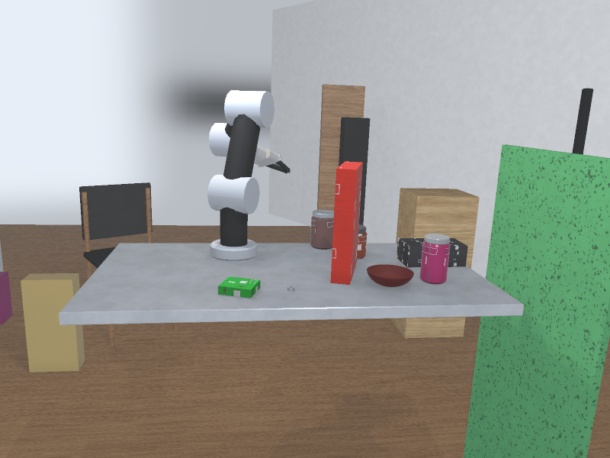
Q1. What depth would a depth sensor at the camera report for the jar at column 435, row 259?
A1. It's about 1.31 m away.

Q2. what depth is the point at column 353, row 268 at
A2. I'd estimate 1.37 m.

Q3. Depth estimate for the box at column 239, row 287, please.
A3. About 1.19 m from the camera.

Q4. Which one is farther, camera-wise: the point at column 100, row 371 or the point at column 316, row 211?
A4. It would be the point at column 100, row 371.

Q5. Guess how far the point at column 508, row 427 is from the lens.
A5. I'd estimate 1.67 m.

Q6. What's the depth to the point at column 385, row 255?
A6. Roughly 1.58 m.

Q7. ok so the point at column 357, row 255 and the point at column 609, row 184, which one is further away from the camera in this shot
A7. The point at column 357, row 255, by depth.

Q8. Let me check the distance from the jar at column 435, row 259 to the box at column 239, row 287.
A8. Estimated: 0.51 m.

